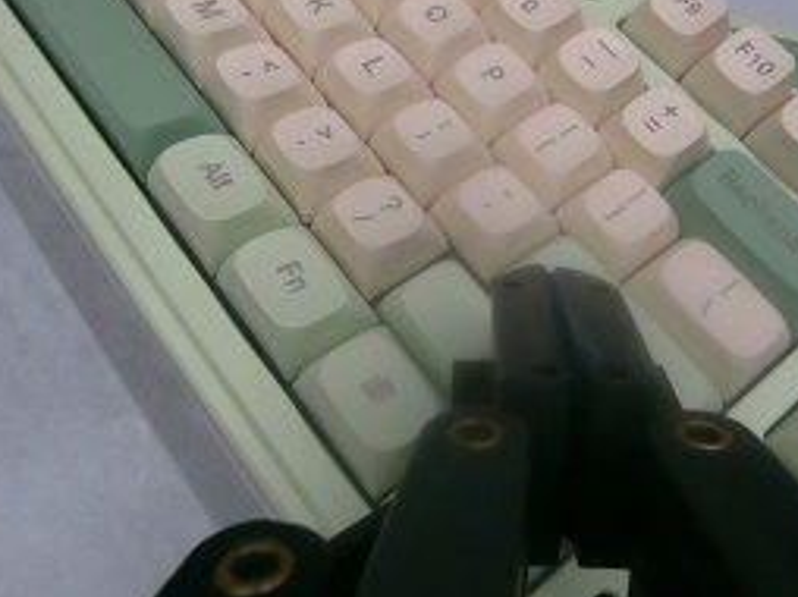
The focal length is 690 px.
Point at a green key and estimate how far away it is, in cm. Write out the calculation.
Position in the image: (111, 61)
Edges: (53, 62), (128, 5)
Apparent size = sqrt((128 - 53)^2 + (62 - 5)^2) = 94 px
Physical size: about 1.8 cm
Depth = focal length * physical size / apparent size = 690 * 1.8 / 94 = 13.2 cm
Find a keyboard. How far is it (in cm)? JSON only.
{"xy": [344, 120], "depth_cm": 13.1}
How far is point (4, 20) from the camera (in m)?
0.131
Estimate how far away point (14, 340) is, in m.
0.124
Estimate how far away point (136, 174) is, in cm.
12.2
